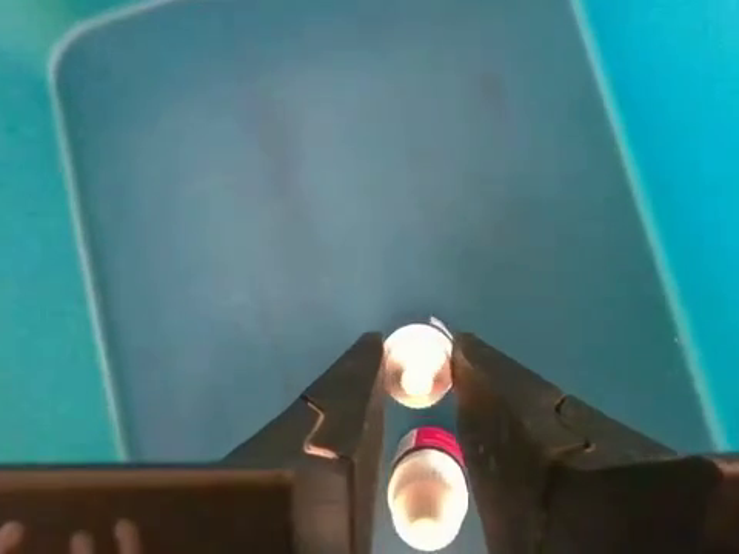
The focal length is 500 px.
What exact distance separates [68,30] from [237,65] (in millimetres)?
59

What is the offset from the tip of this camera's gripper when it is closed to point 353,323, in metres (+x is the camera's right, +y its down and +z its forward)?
(-0.017, -0.005, 0.036)

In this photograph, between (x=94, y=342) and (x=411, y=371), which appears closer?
(x=411, y=371)

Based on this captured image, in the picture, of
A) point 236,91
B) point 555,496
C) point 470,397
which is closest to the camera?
point 555,496

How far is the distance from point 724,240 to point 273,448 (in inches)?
4.23

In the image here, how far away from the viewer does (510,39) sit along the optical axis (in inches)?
5.69

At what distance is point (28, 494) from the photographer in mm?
34

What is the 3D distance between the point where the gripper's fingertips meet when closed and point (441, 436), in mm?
32

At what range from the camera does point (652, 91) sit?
12.1 cm

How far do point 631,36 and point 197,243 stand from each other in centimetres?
13.2

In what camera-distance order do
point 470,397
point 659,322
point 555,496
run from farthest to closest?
point 659,322
point 470,397
point 555,496

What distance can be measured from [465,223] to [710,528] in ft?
0.37

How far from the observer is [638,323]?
0.14 m

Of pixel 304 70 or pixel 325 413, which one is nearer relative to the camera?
pixel 325 413

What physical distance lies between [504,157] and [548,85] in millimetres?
25

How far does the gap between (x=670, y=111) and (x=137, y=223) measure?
15.0cm

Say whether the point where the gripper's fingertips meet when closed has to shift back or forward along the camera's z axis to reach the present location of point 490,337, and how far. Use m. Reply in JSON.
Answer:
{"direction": "forward", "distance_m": 0.031}

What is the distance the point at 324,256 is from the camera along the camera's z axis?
148 millimetres

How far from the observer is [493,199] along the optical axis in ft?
0.47

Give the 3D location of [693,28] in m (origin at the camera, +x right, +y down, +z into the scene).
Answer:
(0.068, -0.052, 0.103)

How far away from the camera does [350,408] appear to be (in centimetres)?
7.1

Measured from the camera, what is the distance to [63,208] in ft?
0.52

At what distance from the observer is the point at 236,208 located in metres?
0.15

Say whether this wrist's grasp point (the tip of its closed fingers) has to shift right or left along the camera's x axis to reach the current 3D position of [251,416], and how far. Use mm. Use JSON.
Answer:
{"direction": "left", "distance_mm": 47}

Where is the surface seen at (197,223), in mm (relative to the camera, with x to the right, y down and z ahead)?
(-52, -16, 154)

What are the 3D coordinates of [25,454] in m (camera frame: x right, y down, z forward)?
(-0.087, 0.045, 0.128)

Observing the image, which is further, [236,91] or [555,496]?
[236,91]
